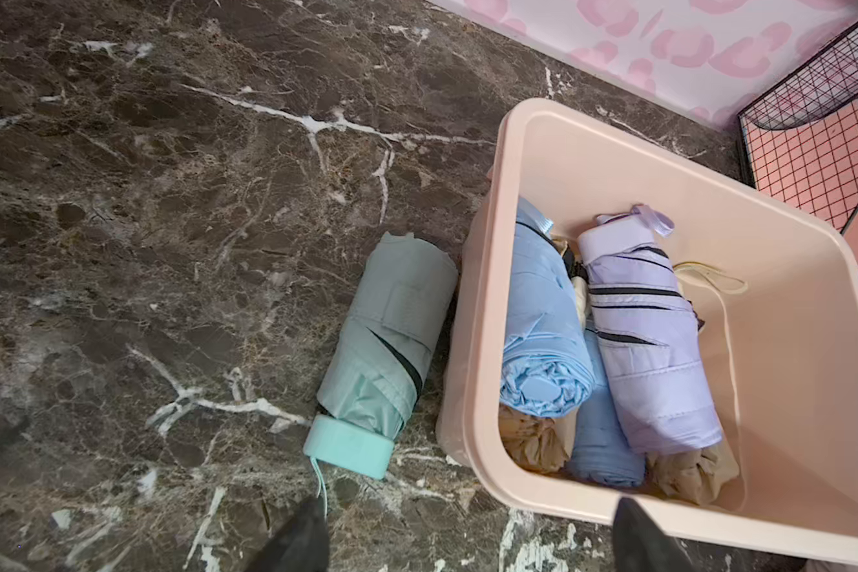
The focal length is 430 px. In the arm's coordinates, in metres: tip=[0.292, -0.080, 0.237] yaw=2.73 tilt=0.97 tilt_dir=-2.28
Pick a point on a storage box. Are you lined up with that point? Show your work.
Storage box: pixel (821, 497)
Where the gripper would land if lowered straight down: (334, 500)
Gap right in the image ~ 0.307 m
Gap up in the image ~ 0.001 m
Image right, in the arm's axes = (cos(yaw), sin(yaw)) = (cos(2.73), sin(2.73)) = (-0.916, 0.400)
Image up, in the arm's axes = (-sin(yaw), cos(yaw)) = (-0.400, -0.916)
Move = gap right * image right + gap up * image up = 0.307 * (-0.916, 0.400) + 0.001 * (-0.400, -0.916) = (-0.282, 0.122) m
Target = tip + move = (0.292, -0.080) + (-0.282, 0.122) = (0.010, 0.042) m
Distance to move = sqrt((-0.282)**2 + 0.122**2) = 0.307 m
Lined up (within 0.02 m)? 0.307 >= 0.02, so no
